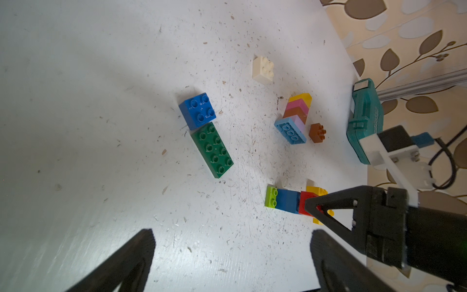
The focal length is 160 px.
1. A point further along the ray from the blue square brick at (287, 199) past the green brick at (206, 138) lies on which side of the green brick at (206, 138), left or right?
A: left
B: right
A
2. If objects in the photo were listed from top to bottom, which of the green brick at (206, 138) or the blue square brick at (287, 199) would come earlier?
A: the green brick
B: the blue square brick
A
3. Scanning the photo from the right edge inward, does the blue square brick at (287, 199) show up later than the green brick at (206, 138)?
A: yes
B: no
B
